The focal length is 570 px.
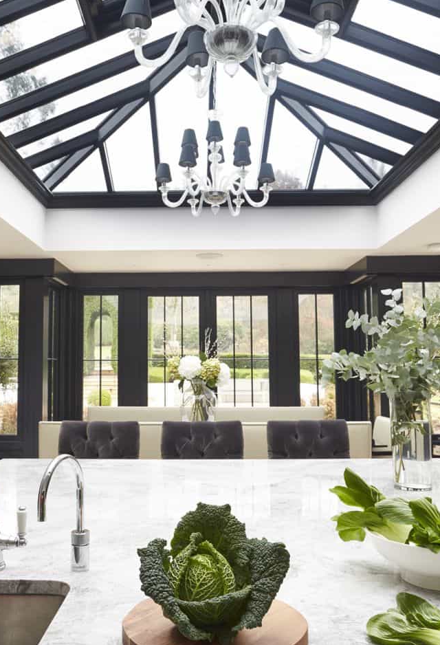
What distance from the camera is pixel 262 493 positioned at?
206cm

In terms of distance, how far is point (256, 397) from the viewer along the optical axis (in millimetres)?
7120

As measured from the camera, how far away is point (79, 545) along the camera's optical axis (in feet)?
4.18

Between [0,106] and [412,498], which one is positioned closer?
[412,498]

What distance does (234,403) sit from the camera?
7.14 m

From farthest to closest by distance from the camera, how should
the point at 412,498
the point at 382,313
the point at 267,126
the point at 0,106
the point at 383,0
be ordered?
1. the point at 382,313
2. the point at 267,126
3. the point at 0,106
4. the point at 383,0
5. the point at 412,498

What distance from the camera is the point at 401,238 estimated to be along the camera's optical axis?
516cm

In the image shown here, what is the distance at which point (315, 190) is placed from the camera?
5.56 metres

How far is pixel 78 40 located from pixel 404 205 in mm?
2868

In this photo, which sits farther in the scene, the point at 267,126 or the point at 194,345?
the point at 194,345

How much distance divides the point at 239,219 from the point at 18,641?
478 centimetres

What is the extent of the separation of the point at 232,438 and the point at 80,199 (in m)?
3.42

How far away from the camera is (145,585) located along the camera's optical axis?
911mm

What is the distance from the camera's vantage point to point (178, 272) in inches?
279

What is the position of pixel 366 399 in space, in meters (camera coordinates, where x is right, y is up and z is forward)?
(1.73, -0.91, 6.81)

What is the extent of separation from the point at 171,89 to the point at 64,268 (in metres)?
2.64

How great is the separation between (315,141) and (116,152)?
1835mm

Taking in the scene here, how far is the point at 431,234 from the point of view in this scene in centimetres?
497

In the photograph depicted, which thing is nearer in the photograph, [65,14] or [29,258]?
[65,14]

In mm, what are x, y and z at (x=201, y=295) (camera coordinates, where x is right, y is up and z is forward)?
(-228, 343, 7194)

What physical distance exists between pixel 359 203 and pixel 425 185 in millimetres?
1329

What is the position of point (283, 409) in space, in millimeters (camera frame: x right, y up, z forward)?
(531, -724, 4796)

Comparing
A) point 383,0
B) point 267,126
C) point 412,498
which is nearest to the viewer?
point 412,498
